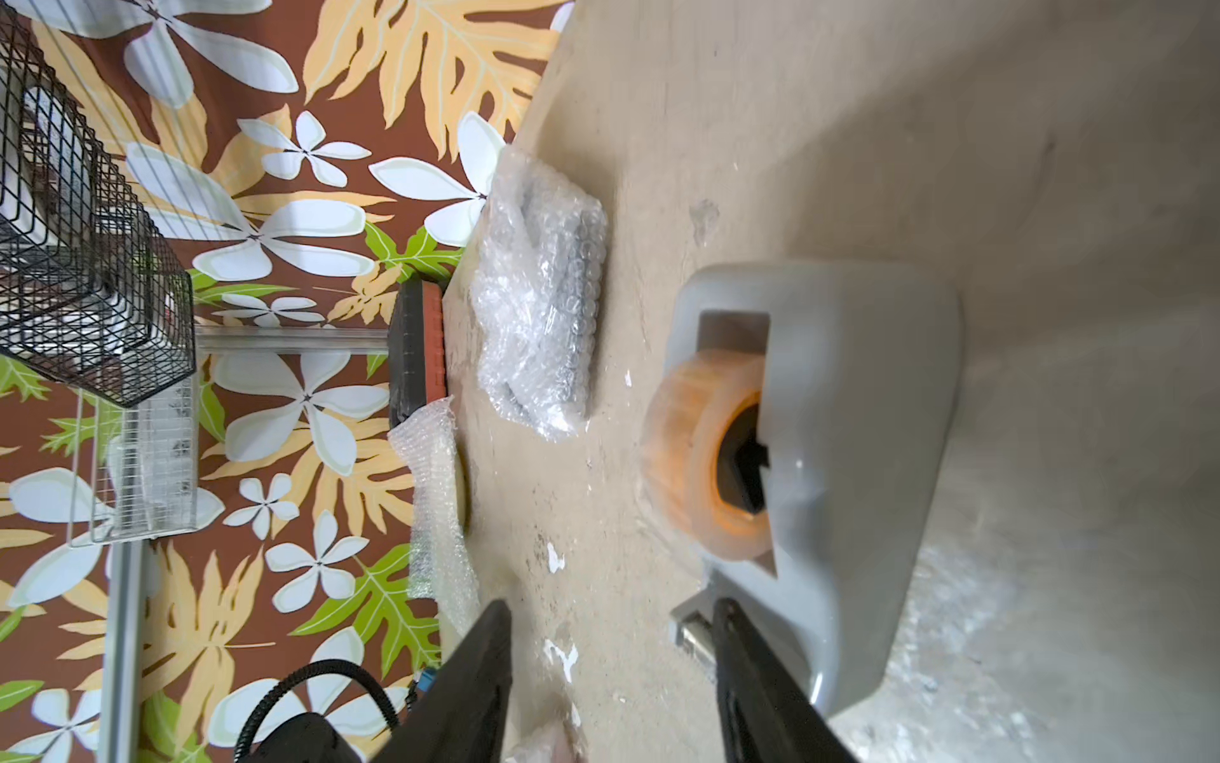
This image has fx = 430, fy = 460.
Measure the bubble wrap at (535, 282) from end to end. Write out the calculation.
Physical size ≈ 15.6 cm
Edge pixels: (520, 422), (549, 167)
Size in the image = √((549 - 520)² + (422 - 167)²) = 257 px
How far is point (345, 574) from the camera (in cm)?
75.4
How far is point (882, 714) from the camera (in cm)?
12.5
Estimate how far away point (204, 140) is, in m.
0.371
